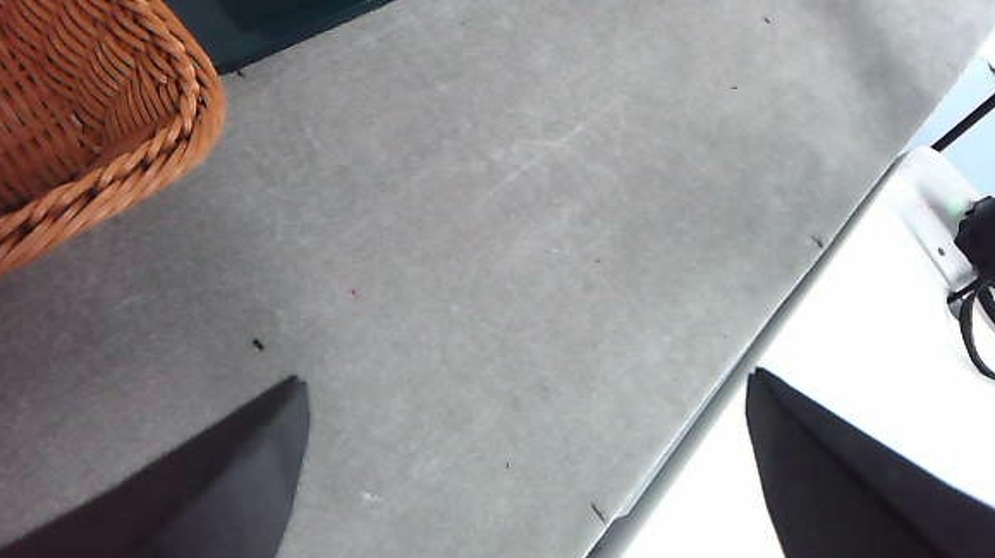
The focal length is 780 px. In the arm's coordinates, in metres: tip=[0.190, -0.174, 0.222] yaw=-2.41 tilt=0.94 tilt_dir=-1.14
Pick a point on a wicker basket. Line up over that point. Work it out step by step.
Wicker basket: at (95, 95)
Going straight down, the gripper lands at: (328, 546)
Error right in the picture ≈ -0.111 m
Error up in the picture ≈ 0.149 m
Picture right, in the arm's axes = (cos(yaw), sin(yaw)) = (cos(-2.41), sin(-2.41)) = (-0.744, -0.668)
Picture up, in the arm's axes = (-sin(yaw), cos(yaw)) = (0.668, -0.744)
Move = error right * picture right + error up * picture up = -0.111 * (-0.744, -0.668) + 0.149 * (0.668, -0.744) = (0.182, -0.037) m
New position = tip + move = (0.190, -0.174) + (0.182, -0.037) = (0.372, -0.211) m
Length of the move = sqrt(0.182^2 + (-0.037)^2) = 0.186 m
Lined up already (within 0.02 m)? 0.186 >= 0.02, so no
